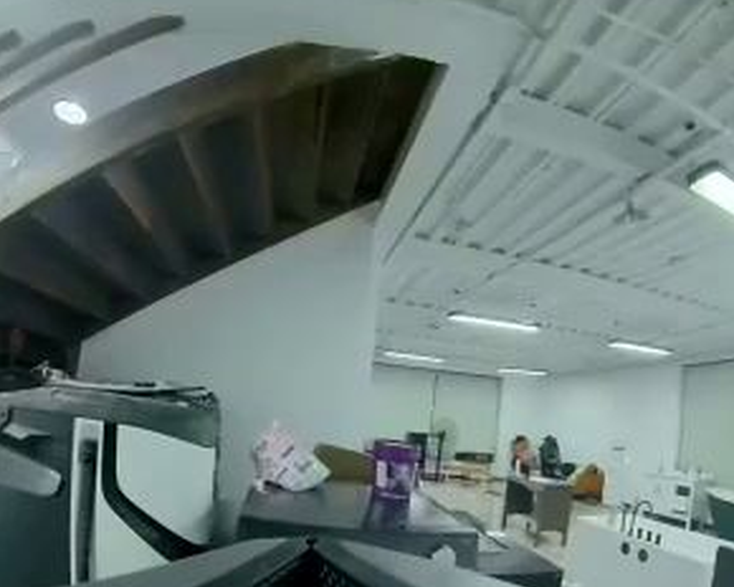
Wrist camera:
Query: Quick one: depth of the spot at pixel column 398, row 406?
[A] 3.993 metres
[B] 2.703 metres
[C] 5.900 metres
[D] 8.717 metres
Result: [C]
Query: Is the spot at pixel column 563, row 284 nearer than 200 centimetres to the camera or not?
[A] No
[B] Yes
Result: [A]
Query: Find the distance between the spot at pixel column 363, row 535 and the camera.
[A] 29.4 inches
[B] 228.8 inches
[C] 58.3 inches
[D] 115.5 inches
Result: [A]
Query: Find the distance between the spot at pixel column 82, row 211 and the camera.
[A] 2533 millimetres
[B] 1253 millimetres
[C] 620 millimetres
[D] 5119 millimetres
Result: [B]
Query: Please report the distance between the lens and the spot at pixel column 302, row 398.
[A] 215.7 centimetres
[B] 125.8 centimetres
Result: [A]
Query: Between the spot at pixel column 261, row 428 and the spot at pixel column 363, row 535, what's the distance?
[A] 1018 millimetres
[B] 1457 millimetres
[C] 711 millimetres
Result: [B]
